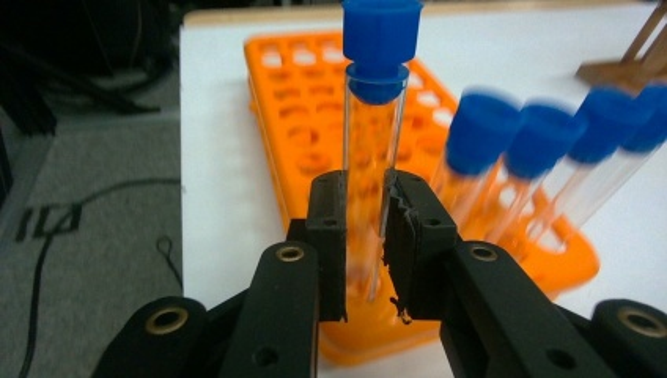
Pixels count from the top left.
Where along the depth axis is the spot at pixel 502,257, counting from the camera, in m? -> 0.071 m, roughly.
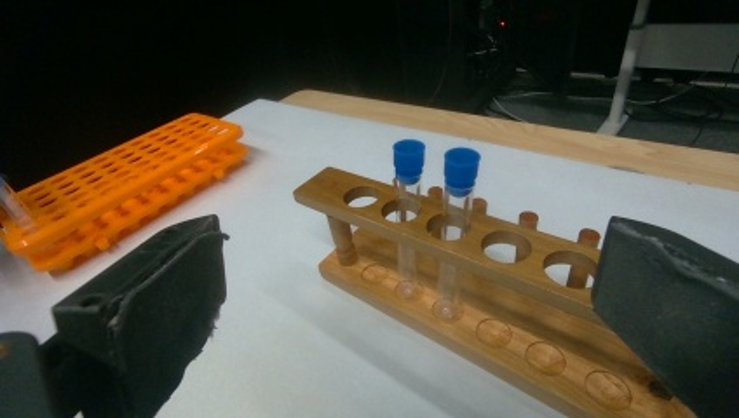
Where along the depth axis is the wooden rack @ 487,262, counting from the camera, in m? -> 0.173 m, roughly.
